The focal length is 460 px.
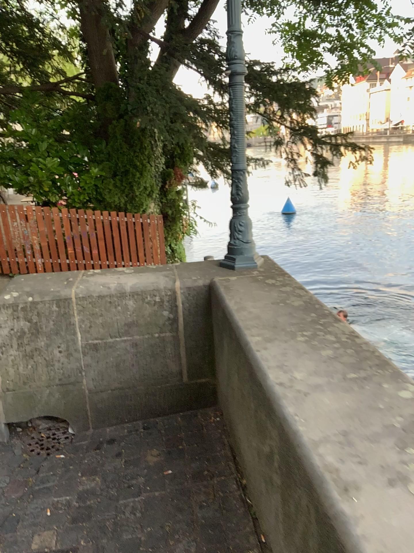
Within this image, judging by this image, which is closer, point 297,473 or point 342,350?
point 297,473

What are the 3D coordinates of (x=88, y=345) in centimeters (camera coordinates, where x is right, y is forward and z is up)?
(-65, 252, -39)

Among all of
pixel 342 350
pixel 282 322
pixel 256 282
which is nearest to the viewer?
pixel 342 350

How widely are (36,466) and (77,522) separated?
0.53 metres

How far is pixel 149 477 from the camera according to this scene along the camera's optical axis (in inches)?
85.3

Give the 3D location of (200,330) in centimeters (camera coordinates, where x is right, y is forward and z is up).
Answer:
(-4, 258, -31)

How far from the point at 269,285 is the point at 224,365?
457 mm

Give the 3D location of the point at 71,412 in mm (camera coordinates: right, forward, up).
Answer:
(-775, 2613, -780)

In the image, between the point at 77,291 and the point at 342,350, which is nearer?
the point at 342,350

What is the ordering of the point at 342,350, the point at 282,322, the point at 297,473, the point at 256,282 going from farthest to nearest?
the point at 256,282, the point at 282,322, the point at 342,350, the point at 297,473

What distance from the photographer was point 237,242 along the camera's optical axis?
2658mm

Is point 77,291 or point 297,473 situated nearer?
point 297,473

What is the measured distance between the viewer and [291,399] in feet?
4.31

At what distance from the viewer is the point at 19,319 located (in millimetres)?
2432

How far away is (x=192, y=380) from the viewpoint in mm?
2664

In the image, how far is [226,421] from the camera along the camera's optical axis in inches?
91.7

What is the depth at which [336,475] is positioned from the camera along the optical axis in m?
1.01

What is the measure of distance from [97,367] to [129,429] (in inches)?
15.5

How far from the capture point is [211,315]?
2494 millimetres

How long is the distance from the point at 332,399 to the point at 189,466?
116cm

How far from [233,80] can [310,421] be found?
6.33ft

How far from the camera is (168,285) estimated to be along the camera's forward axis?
251 cm

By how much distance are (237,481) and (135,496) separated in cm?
46
